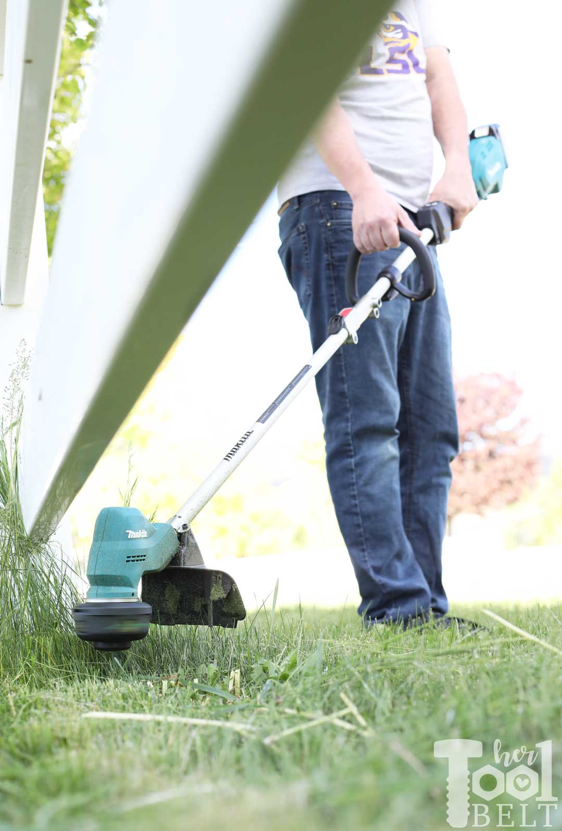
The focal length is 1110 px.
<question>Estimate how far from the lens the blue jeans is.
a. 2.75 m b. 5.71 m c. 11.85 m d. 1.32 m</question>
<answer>a.</answer>
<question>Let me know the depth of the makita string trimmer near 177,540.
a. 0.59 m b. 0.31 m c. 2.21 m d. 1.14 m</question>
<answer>c.</answer>
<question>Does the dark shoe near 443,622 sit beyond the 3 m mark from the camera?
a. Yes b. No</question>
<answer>b.</answer>
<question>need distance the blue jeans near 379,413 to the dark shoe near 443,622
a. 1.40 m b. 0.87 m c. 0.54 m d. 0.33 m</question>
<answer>c.</answer>
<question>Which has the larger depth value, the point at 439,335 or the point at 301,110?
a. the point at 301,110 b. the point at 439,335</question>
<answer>b.</answer>
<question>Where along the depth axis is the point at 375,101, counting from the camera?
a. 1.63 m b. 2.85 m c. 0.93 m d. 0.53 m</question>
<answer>b.</answer>
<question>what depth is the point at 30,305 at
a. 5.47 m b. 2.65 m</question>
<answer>b.</answer>
